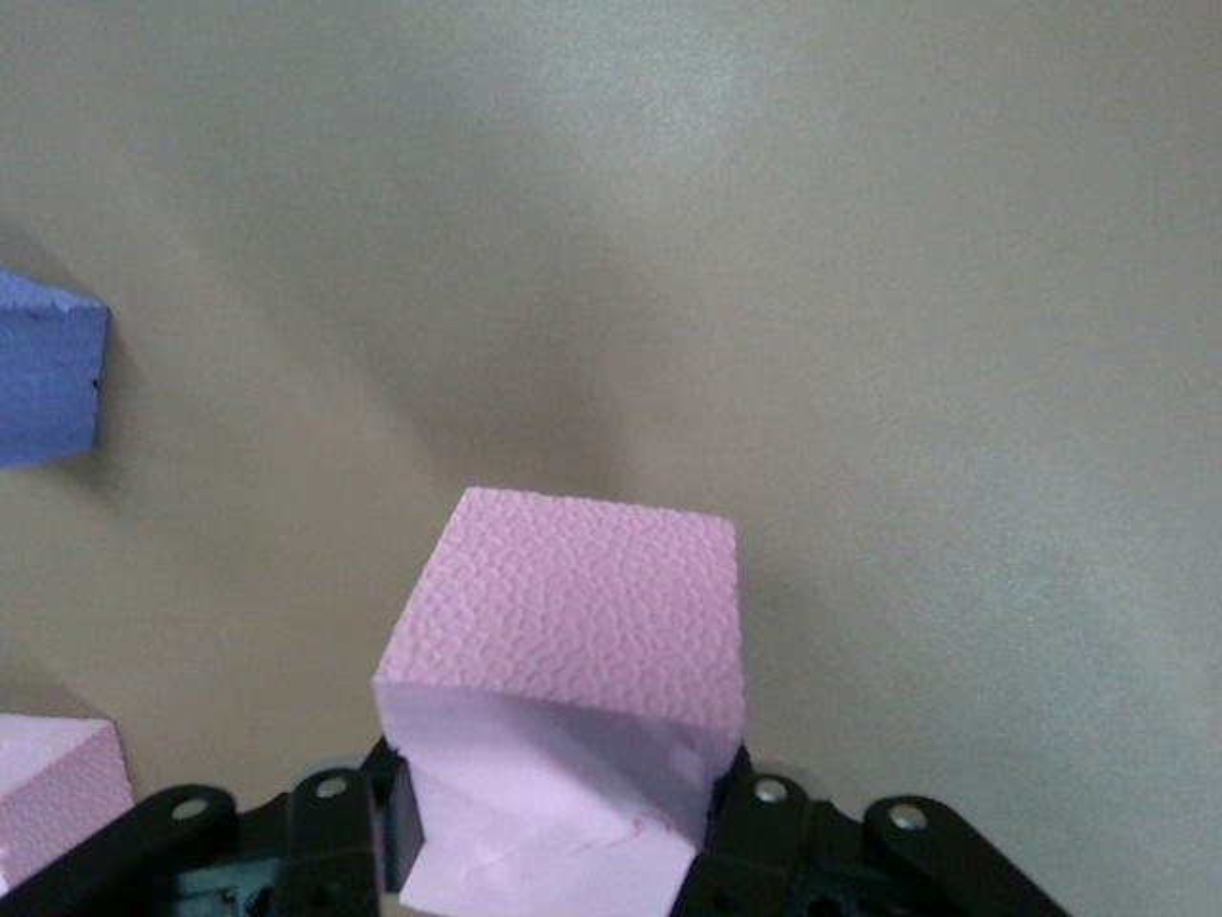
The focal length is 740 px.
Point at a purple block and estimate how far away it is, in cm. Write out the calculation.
Position in the image: (52, 329)
Edges: (54, 289), (54, 457)
Span in pixels = 457 - 289 = 168 px
True span ≈ 6.3 cm
Depth = focal length × true span / span in pixels = 740 × 6.3 / 168 = 27.8 cm
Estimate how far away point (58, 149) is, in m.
0.27
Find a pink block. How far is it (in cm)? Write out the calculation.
Position in the image: (558, 682)
Edges: (379, 703), (743, 703)
Span in pixels = 743 - 379 = 364 px
True span ≈ 5.9 cm
Depth = focal length × true span / span in pixels = 740 × 5.9 / 364 = 12.0 cm
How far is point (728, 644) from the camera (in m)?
0.13
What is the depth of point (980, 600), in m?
0.25
